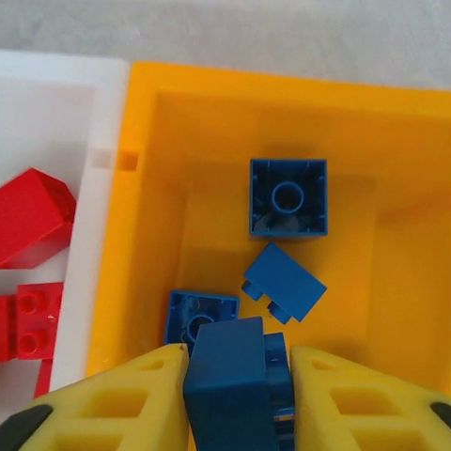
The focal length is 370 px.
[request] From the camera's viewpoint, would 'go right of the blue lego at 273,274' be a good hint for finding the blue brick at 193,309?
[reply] no
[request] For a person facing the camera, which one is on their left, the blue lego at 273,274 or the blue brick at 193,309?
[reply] the blue lego
